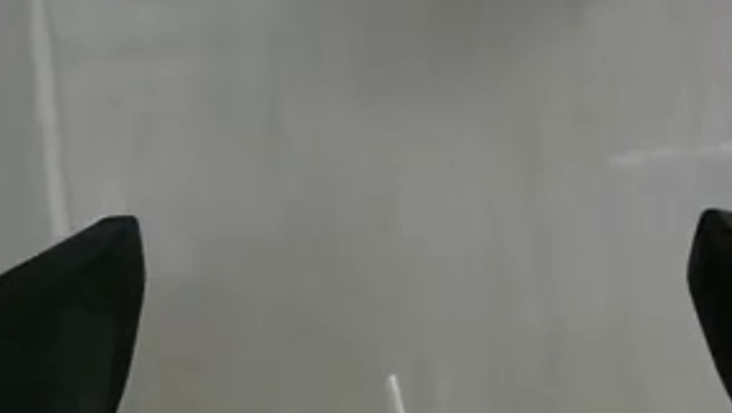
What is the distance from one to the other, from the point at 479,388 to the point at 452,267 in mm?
37

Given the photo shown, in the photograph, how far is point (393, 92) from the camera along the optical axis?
10.28 inches

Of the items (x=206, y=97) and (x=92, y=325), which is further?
(x=206, y=97)

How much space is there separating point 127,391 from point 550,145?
0.150 m

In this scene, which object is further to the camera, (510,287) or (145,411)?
(510,287)

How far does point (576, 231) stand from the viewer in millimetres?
268

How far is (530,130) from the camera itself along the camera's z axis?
26.9 cm

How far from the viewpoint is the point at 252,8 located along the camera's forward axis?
0.834 ft

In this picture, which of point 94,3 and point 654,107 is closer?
point 94,3

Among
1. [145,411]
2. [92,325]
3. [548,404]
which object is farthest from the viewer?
[548,404]

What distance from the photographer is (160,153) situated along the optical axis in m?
0.244

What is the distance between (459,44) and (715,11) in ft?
0.322

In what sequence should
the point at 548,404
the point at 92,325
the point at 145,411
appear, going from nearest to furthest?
the point at 92,325 → the point at 145,411 → the point at 548,404

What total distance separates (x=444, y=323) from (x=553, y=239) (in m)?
0.045

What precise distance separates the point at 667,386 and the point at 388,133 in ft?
0.393

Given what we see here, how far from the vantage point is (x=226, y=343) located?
0.795 feet

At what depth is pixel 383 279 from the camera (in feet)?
0.834

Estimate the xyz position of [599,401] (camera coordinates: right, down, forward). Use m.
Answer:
(0.072, 0.060, 0.264)

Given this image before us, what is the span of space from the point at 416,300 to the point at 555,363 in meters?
0.048

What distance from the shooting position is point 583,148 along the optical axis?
0.894 feet

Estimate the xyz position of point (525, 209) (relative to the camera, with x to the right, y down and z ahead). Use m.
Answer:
(0.051, 0.000, 0.266)

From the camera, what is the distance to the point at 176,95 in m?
0.246

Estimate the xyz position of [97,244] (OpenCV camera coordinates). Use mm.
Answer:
(-31, 4, 95)
